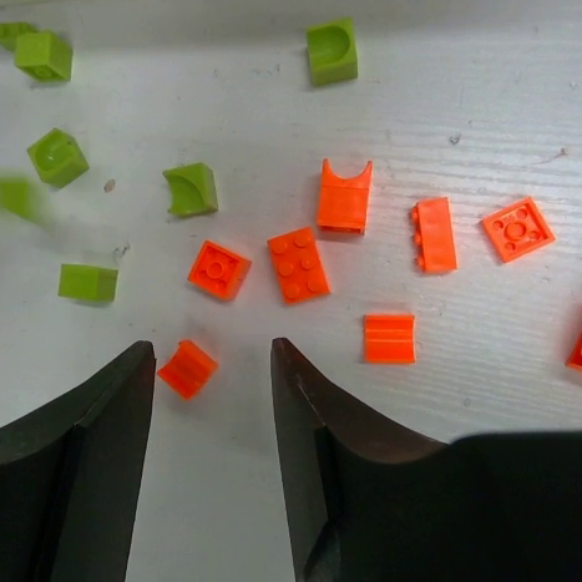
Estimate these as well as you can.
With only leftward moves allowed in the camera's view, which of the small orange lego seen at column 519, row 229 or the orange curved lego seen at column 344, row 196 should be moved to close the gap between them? the small orange lego
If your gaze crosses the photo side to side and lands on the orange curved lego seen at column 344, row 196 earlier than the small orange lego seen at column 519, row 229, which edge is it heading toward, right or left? right
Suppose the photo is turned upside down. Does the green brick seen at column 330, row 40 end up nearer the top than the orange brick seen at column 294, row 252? no
